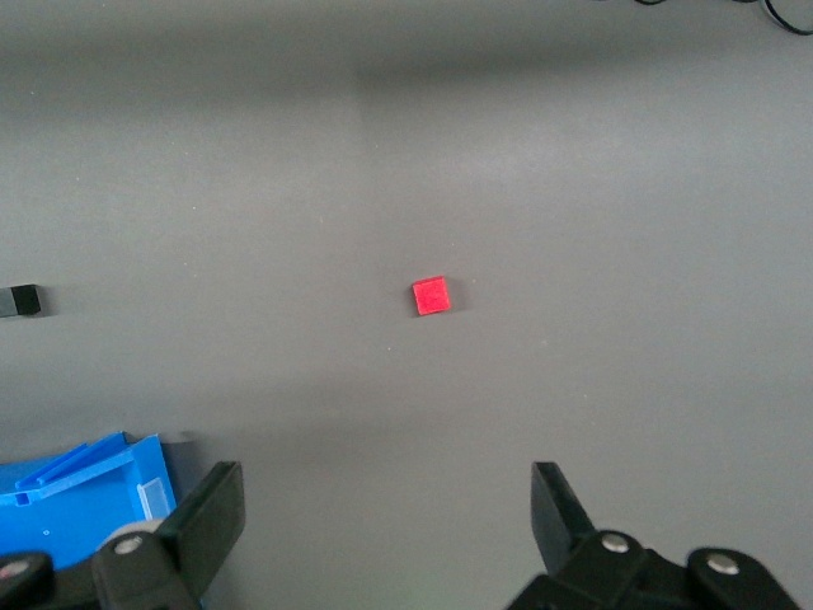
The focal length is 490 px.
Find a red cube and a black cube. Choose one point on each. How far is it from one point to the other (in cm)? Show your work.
Red cube: at (432, 296), depth ~ 58.2 cm
Black cube: at (20, 300), depth ~ 59.1 cm
Offset across the image ~ 49.9 cm
Depth offset = 59.1 - 58.2 = 0.9 cm
Total distance = sqrt(offset across the image**2 + depth offset**2) = sqrt(49.9**2 + 0.9**2) = 49.9 cm
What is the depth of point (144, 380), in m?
0.63
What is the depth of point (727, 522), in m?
0.62
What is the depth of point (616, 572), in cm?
9.5
